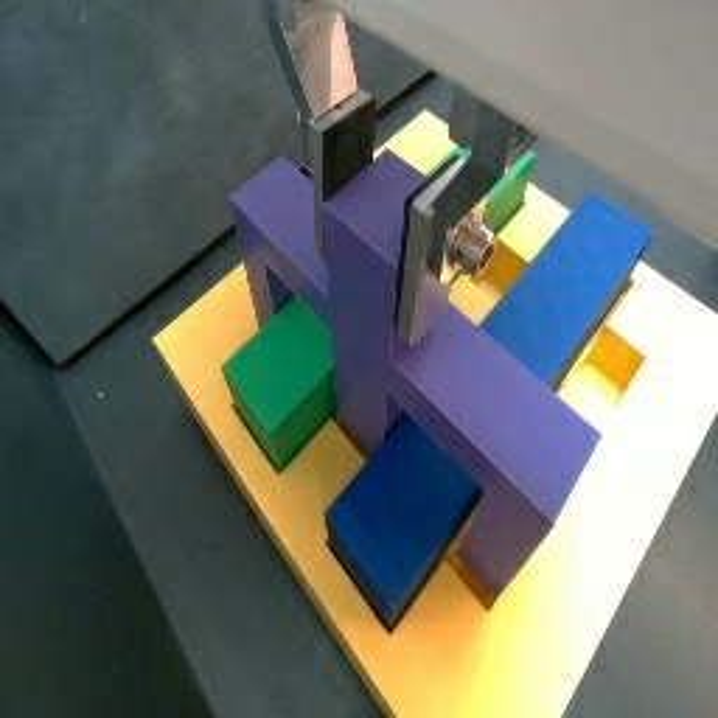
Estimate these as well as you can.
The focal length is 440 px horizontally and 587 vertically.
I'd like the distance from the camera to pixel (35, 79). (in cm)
28.5
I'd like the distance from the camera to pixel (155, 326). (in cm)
32.0
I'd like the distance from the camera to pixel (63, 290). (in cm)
29.9
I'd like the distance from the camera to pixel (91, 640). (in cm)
17.9
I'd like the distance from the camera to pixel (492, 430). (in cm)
14.0
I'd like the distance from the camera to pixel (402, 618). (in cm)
18.8
